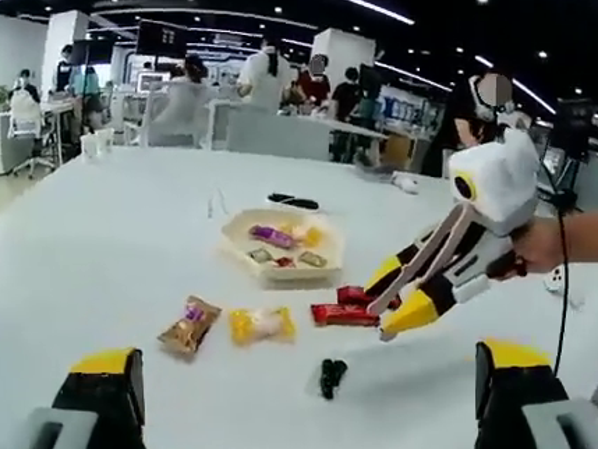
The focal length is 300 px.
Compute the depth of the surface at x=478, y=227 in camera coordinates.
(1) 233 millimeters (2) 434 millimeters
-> 1
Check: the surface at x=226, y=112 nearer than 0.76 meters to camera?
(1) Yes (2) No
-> 2
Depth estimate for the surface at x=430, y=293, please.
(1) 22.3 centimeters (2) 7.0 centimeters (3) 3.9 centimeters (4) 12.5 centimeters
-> 1
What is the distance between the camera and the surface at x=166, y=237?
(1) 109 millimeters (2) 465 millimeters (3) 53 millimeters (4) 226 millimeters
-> 2
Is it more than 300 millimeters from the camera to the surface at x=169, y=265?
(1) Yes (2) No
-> 1
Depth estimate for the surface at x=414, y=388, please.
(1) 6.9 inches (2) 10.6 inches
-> 2
